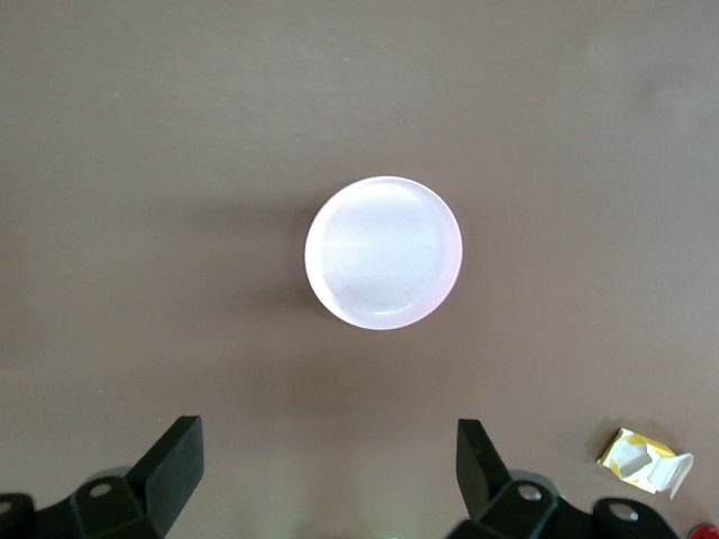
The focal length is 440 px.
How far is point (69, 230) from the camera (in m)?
0.478
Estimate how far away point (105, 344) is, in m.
0.520
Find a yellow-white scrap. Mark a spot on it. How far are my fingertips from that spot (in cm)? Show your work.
Where the fingertips would meet: pixel (333, 429), depth ≈ 16.4 cm
Yellow-white scrap: pixel (643, 458), depth ≈ 64.7 cm
Ahead = object depth - fingertip depth = 64.7 - 16.4 = 48.3 cm
Right of the fingertips ≈ 43.3 cm
Down from the fingertips ≈ 22.2 cm
Total distance = √(ahead² + right² + down²) = √(48.3² + 43.3² + 22.2²) = 68.6 cm
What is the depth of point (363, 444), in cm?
60.3
